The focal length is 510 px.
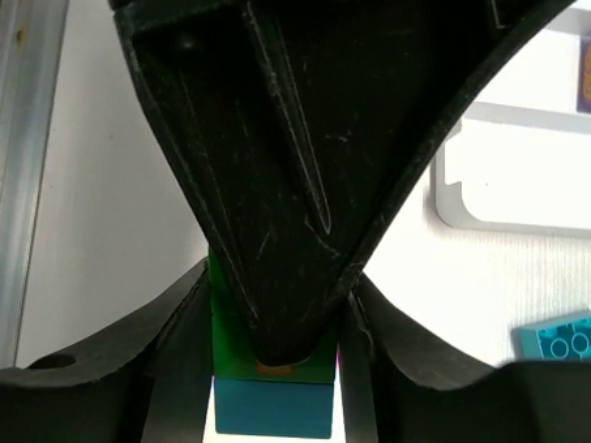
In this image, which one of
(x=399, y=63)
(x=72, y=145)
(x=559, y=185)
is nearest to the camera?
(x=399, y=63)

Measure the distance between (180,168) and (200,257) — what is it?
0.725 ft

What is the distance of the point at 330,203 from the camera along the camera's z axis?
10.2 cm

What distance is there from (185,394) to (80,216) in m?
0.232

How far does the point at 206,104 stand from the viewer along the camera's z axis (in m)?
0.098

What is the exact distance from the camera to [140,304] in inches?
12.01

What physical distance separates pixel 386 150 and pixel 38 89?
287 millimetres

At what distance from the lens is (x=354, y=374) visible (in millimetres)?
101

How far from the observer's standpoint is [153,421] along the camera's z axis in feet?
0.264

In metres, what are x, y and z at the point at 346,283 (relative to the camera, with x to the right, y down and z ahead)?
(0.011, 0.013, 0.109)

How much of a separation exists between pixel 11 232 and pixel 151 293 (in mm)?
89

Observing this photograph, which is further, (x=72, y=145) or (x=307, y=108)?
(x=72, y=145)

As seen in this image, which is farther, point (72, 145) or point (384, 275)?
point (384, 275)

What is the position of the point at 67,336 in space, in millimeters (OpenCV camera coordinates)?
(-131, 66, 295)

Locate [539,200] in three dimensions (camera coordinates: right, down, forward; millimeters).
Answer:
(175, -16, 364)

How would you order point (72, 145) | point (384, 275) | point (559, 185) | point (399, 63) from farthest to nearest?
point (559, 185)
point (384, 275)
point (72, 145)
point (399, 63)

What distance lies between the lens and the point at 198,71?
96 millimetres

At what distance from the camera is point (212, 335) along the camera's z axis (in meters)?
0.133

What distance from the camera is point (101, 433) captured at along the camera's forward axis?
60mm

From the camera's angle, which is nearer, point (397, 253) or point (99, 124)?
point (99, 124)

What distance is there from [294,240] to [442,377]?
45 mm

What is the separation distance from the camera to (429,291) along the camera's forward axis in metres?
0.340

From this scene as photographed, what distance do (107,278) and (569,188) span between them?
32.4cm
